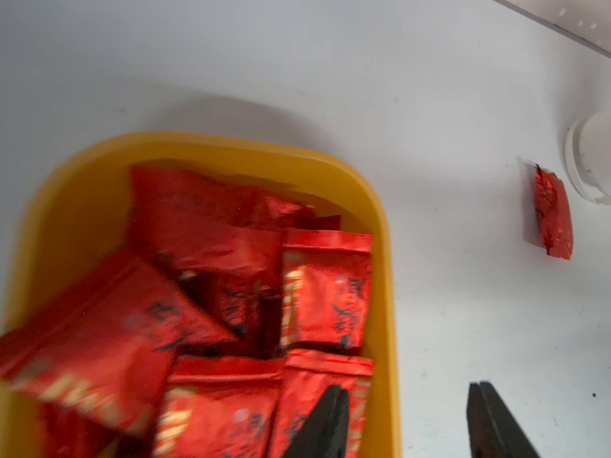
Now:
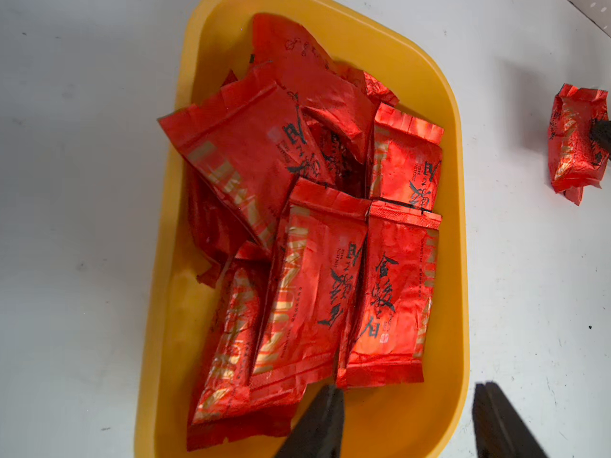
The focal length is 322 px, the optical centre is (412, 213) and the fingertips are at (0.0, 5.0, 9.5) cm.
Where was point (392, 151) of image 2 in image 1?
[307, 275]
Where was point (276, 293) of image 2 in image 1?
out of view
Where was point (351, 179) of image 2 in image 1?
[269, 308]
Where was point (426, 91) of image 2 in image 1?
[351, 193]
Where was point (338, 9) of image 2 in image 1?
[229, 143]
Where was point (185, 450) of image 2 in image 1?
out of view
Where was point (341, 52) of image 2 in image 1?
[246, 170]
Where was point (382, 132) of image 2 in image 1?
[294, 257]
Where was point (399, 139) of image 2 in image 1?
[315, 261]
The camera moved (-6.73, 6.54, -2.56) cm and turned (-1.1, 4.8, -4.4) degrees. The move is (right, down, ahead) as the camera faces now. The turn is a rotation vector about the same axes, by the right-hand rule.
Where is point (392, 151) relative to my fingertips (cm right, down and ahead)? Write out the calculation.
In image 1: (307, 275)
Lens distortion: small
Corrected for the turn = (307, 275) rotated by (1.1, -4.8, 4.4) degrees = (272, 261)
Parallax in x = 272 − 392 = -120 px
Pixels from centre = 272 − 412 = -140 px
Depth = (focal length × move right − pixels from centre × move ahead) ÷ parallax = (322 × (-6.73) − (-140) × (-2.56)) ÷ (-120) = (-2167.06 − 358.4) ÷ (-120) = -2525.46 ÷ (-120) = 21.0 cm
Right of the camera ≈ -1.3 cm
Down from the camera ≈ -3.8 cm
Offset = (right, down, depth) − fingertips = (-1.3, -3.8, 21.0) − (0.0, 5.0, 9.5) = (-1.3, -8.8, 11.5) cm
Between the fingers? no
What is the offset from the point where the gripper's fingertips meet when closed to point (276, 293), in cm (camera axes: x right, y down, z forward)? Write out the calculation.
In image 1: out of view, so can't triangulate
Estimated depth ≈ 16.0 cm
Right of the camera ≈ -6.7 cm
Down from the camera ≈ 3.7 cm
Offset = (right, down, depth) − fingertips = (-6.7, 3.7, 16.0) − (0.0, 5.0, 9.5) = (-6.7, -1.3, 6.5) cm
Between the fingers? no
